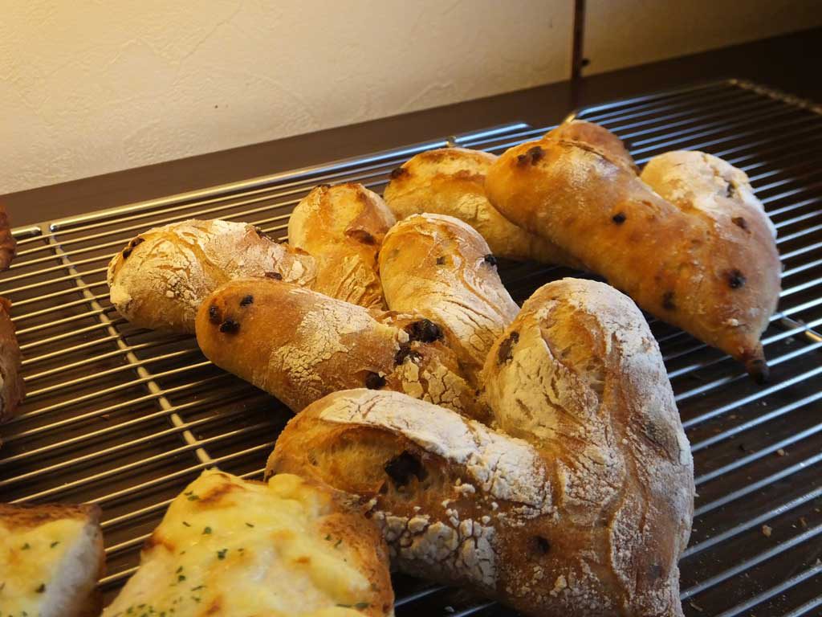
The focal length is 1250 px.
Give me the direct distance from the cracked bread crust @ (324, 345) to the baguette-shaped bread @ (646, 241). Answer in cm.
14.9 cm
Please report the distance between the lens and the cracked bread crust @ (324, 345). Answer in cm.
44.5 cm
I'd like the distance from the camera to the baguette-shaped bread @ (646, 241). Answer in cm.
51.2 cm
